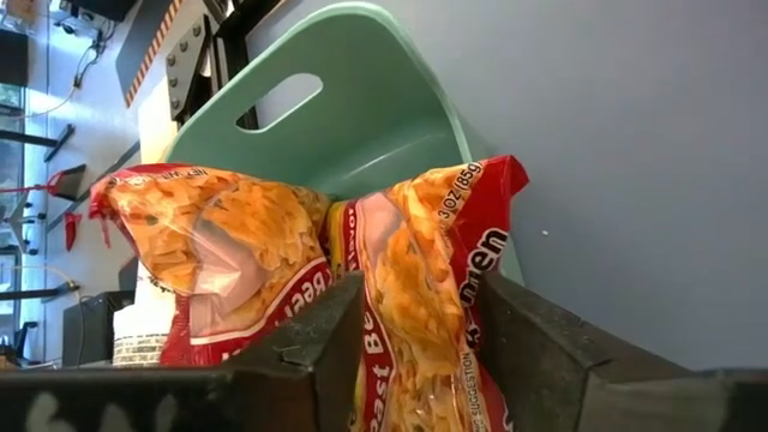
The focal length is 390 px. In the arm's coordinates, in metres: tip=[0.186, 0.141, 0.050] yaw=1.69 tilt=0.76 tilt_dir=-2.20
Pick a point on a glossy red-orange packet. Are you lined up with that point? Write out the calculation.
Glossy red-orange packet: pixel (420, 300)
Where the gripper would land, going straight down: (423, 287)
Gap right in the picture: about 0.002 m
Gap up in the picture: about -0.003 m
Picture right, in the arm's axes = (cos(yaw), sin(yaw)) = (cos(1.69), sin(1.69)) = (-0.119, 0.993)
Picture up, in the arm's axes = (-sin(yaw), cos(yaw)) = (-0.993, -0.119)
Move = gap right * picture right + gap up * picture up = 0.002 * (-0.119, 0.993) + (-0.003) * (-0.993, -0.119) = (0.003, 0.002) m
New position = tip + move = (0.186, 0.141) + (0.003, 0.002) = (0.189, 0.143) m
Length of the move = sqrt(0.003^2 + 0.002^2) = 0.004 m
Lined up (within 0.02 m)? 0.004 < 0.02, so yes
